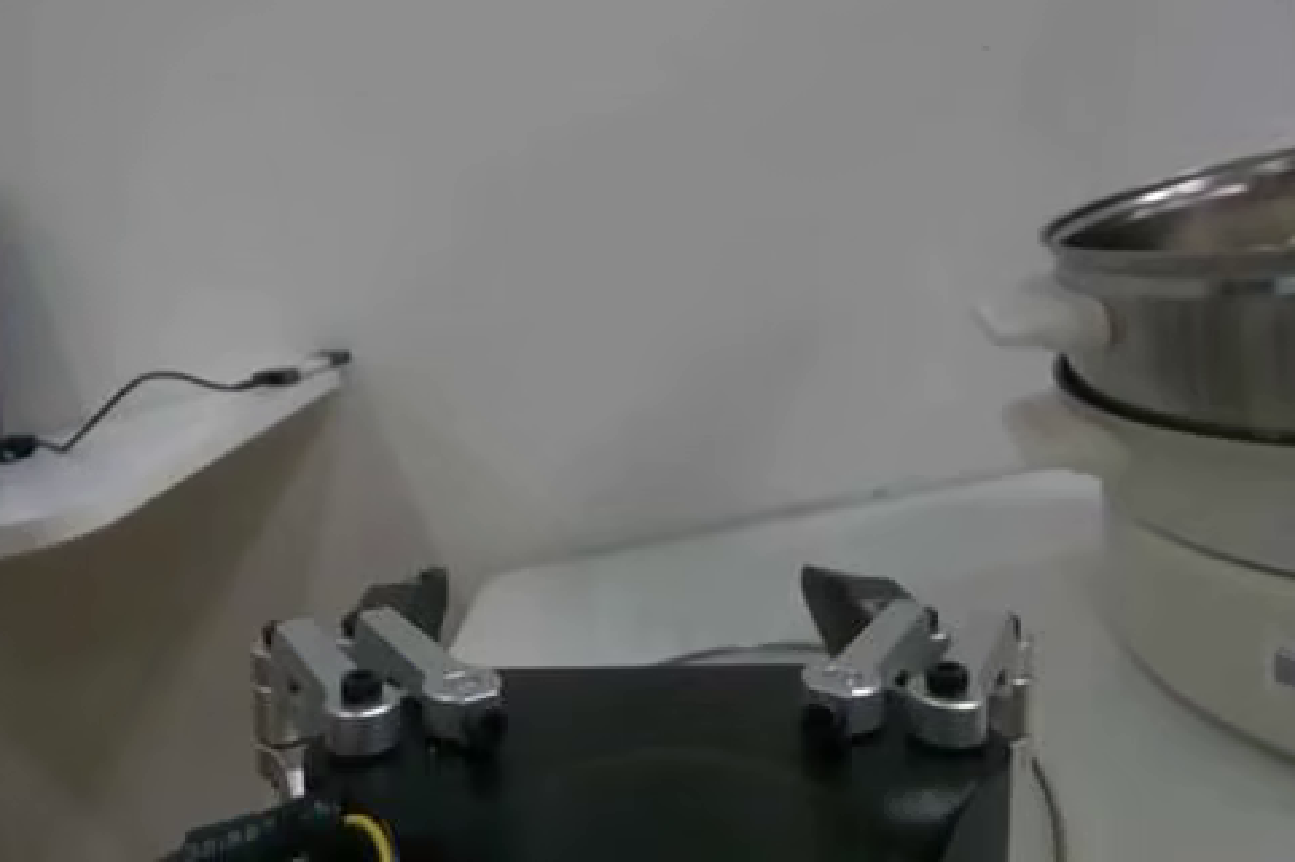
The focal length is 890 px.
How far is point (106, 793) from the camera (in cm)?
90.1
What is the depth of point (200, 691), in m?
0.858
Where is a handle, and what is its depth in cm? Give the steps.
Pixel: (1041, 315)
Opposite edges: (976, 314), (1108, 314)
Apparent span = 1108 - 976 = 132 px
Actual span ≈ 5.6 cm
Distance from the camera = focal length · actual span / apparent span = 890 · 5.6 / 132 = 37.8 cm
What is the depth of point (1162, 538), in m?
0.383
